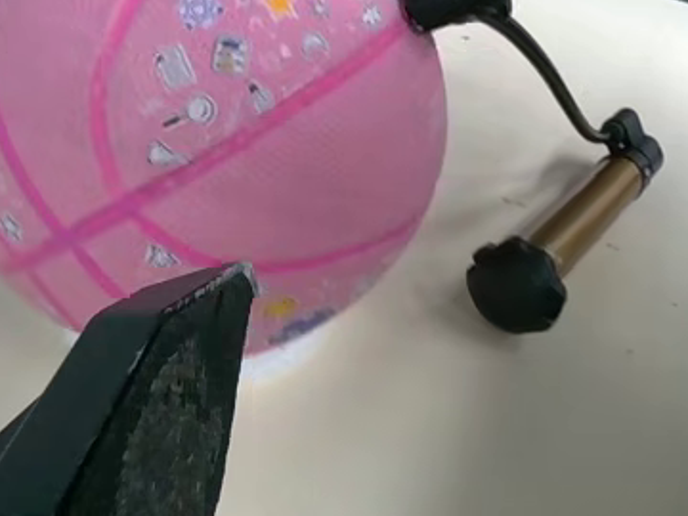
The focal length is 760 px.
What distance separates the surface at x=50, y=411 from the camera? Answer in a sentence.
Looking through the camera, the surface at x=50, y=411 is about 7 cm away.

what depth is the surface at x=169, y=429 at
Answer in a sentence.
In this image, the depth of the surface at x=169, y=429 is roughly 8 cm.

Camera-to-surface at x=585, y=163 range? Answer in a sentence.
The z-distance from the camera to the surface at x=585, y=163 is 45 cm.

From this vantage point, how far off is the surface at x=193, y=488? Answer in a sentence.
Along the camera's viewing axis, the surface at x=193, y=488 is 8 cm out.

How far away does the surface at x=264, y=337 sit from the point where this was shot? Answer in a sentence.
From the look of it, the surface at x=264, y=337 is 23 cm from the camera.

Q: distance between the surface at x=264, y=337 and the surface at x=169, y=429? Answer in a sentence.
The surface at x=264, y=337 and the surface at x=169, y=429 are 15 cm apart.

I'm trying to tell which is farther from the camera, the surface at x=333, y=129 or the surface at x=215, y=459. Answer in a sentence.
Of the surface at x=333, y=129 and the surface at x=215, y=459, the camera is farther from the surface at x=333, y=129.

